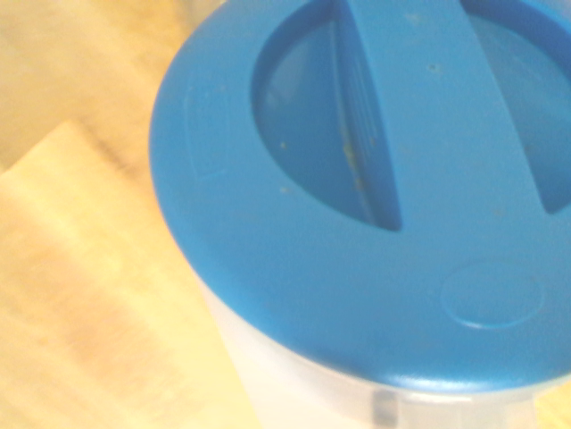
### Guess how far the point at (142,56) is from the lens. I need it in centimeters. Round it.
32 cm

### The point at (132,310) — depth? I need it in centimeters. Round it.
35 cm

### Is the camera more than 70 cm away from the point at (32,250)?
no

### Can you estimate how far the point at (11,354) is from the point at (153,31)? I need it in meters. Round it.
0.22 m

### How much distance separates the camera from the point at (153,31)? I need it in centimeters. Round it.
32 cm

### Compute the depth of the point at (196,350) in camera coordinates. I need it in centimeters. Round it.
36 cm

